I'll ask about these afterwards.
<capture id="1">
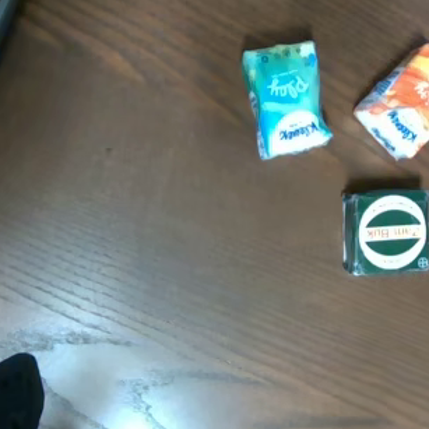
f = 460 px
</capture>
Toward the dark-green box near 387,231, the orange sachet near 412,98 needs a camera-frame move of 1.6 cm to the left, 9.8 cm down and 0.9 cm forward.
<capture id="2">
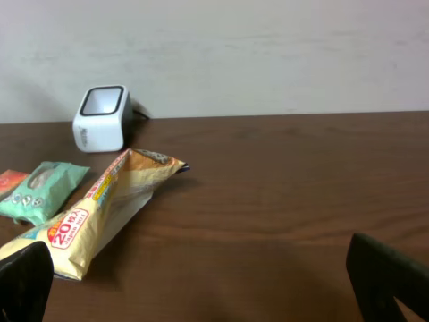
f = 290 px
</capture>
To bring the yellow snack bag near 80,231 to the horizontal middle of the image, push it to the right.
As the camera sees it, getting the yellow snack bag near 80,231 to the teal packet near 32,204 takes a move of 10.2 cm to the left, 0.6 cm up and 10.7 cm forward.
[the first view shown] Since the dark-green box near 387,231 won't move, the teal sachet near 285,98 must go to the right in the image to meet it.
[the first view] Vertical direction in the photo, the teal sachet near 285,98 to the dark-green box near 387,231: down.
